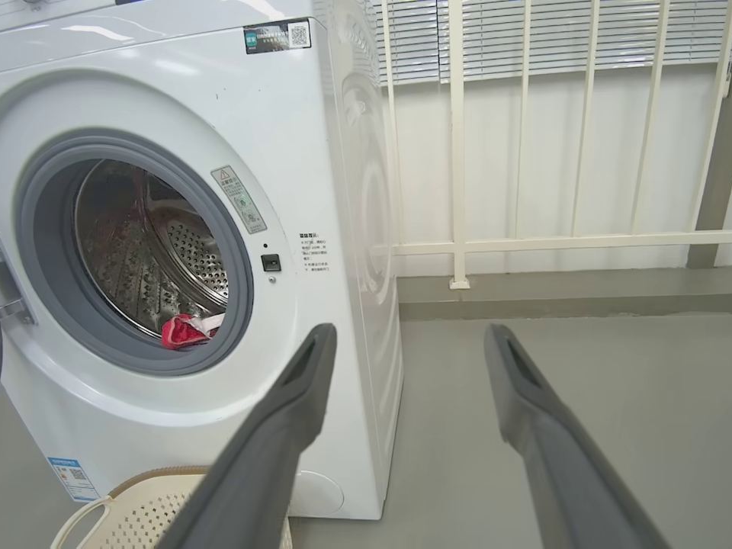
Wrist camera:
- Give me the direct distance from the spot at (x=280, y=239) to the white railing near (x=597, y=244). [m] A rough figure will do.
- 1.26m
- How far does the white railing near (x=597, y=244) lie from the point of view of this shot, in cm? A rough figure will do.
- 131cm
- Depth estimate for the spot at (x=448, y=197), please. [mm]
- 1442mm
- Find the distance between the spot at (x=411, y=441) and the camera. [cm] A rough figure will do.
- 79cm
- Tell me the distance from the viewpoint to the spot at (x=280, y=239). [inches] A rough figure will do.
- 19in
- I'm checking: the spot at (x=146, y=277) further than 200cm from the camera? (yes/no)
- no
